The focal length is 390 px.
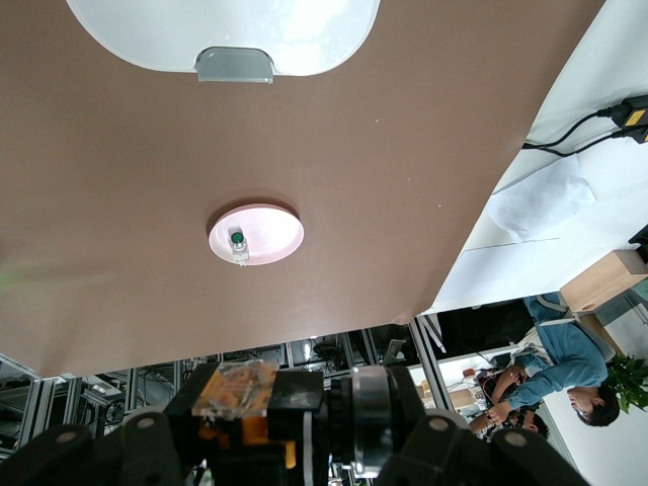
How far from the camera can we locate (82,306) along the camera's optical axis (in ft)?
2.844

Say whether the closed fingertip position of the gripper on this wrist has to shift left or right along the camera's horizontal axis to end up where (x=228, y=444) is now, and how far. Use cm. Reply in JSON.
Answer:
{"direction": "left", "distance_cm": 2.0}

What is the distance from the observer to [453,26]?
50.6 cm

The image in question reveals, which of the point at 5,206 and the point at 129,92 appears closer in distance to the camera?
the point at 129,92

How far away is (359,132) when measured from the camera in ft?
2.031

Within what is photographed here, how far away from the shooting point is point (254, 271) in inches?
34.86

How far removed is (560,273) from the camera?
4.156 feet

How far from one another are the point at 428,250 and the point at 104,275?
72.0cm

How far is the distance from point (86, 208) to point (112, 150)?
139 millimetres

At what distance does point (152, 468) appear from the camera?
86 mm

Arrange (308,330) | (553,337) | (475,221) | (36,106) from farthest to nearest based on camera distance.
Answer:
(553,337) → (308,330) → (475,221) → (36,106)

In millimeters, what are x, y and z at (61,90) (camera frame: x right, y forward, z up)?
(-324, 474, 191)

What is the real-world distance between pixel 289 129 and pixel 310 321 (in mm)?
694

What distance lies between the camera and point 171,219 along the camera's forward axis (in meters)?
0.697

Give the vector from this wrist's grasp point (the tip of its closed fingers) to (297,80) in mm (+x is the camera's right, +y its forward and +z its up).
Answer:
(-30, 361, 286)

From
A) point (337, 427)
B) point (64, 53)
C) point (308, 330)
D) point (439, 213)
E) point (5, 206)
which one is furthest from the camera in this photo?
point (308, 330)

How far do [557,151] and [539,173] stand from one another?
5.9 cm

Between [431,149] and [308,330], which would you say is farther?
[308,330]

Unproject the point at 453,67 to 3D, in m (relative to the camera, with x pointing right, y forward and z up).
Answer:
(0.179, 0.555, 0.256)

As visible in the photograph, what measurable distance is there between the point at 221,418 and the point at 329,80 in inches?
19.73

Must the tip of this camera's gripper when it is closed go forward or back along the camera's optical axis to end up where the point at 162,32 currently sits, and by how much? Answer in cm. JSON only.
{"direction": "forward", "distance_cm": 13.7}

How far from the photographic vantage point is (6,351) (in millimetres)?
968

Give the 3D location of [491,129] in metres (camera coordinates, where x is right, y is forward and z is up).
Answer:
(0.280, 0.665, 0.202)

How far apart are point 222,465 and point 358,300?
0.999 m

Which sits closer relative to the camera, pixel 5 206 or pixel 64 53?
pixel 64 53

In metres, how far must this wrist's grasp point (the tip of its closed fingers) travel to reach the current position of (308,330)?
1.066

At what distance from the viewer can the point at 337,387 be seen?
0.133 m
